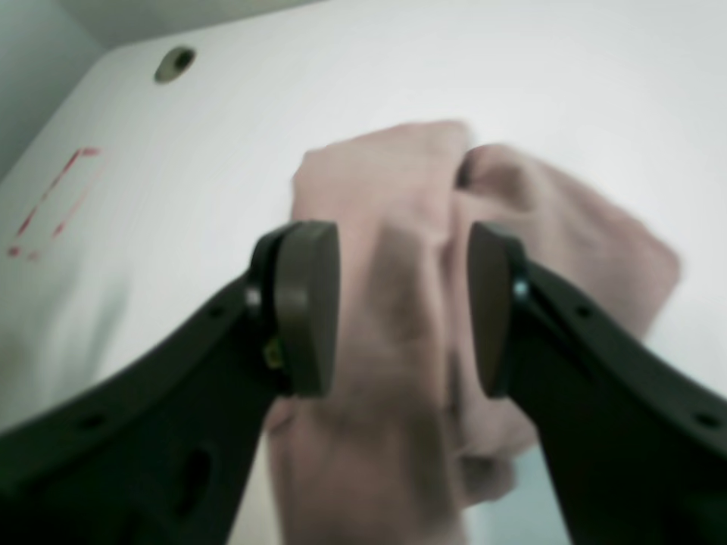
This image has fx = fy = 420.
How far is the surface at 294,281 from where the picture was taken?

8.8 cm

What's the distance to the surface at 114,117 from the camera position?

57.5 cm

Estimate depth: the surface at 150,135.

51.3 cm

Distance of the surface at 669,223 from the lens?

21.8 cm

For this image, is the surface at 299,318 less than 20 cm away from the camera? Return a boolean.

True

The surface at 216,157 or the surface at 538,152: which one is nearer the camera?

The surface at 538,152

